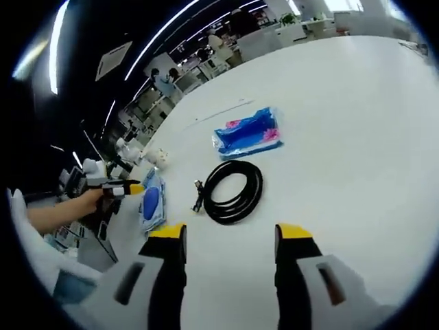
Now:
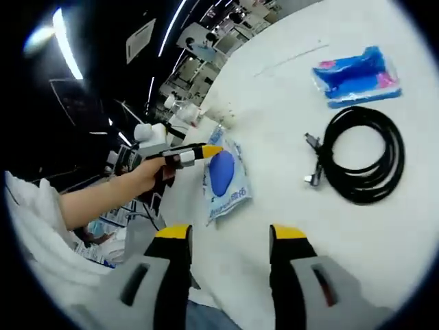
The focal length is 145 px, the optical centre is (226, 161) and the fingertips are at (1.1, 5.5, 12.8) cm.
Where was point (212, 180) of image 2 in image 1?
[144, 208]
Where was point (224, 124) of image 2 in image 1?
[157, 165]
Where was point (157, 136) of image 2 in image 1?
[99, 171]
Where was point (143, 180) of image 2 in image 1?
[87, 204]
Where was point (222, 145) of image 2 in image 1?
[152, 182]
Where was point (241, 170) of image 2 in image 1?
[161, 201]
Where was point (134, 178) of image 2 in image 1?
[82, 202]
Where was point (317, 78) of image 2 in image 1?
[216, 137]
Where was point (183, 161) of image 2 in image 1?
[115, 194]
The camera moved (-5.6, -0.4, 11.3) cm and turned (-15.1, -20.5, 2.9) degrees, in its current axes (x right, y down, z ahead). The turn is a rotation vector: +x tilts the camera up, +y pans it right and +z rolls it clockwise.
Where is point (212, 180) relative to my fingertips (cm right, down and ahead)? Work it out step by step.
In image 1: (144, 208)
Lens distortion: too large to triangulate
Depth ≈ 31.5 cm
Right of the camera = (x - centre x) · depth / focal length = (212 - 226) · 31.5 / 145 = -3.0 cm
Down from the camera = (y - centre y) · depth / focal length = (180 - 161) · 31.5 / 145 = 4.1 cm
Offset = (right, down, depth) - fingertips = (-3.0, 4.1, 31.5) - (1.1, 5.5, 12.8) = (-4.1, -1.4, 18.7) cm
Would the fingertips close on that exact spot? no
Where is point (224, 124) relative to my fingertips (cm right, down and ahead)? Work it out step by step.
In image 1: (157, 165)
Lens distortion: too large to triangulate
Depth ≈ 35.3 cm
Right of the camera ≈ -0.4 cm
Down from the camera ≈ -9.3 cm
Offset = (right, down, depth) - fingertips = (-0.4, -9.3, 35.3) - (1.1, 5.5, 12.8) = (-1.5, -14.8, 22.5) cm
Would the fingertips close on that exact spot? no
